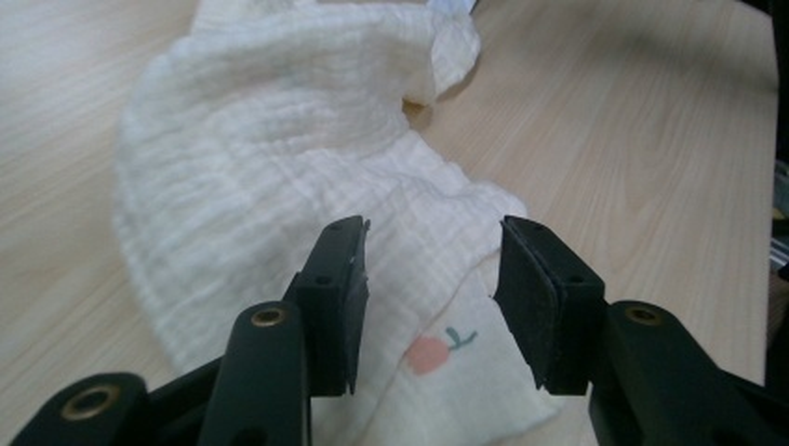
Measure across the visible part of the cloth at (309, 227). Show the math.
Real span ≈ 15.7 cm
Edges: (127, 261), (504, 192)
Span in the image = √((504 - 127)² + (261 - 192)²) = 383 px
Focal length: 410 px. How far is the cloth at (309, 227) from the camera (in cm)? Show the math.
Depth = focal length × real span / span in the image = 410 × 15.7 / 383 = 16.8 cm
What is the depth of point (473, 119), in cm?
22.2
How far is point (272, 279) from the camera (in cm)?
13.0
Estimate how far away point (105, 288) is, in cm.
13.8
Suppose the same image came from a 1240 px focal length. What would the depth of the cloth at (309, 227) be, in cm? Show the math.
Depth = focal length × real span / span in the image = 1240 × 15.7 / 383 = 50.8 cm
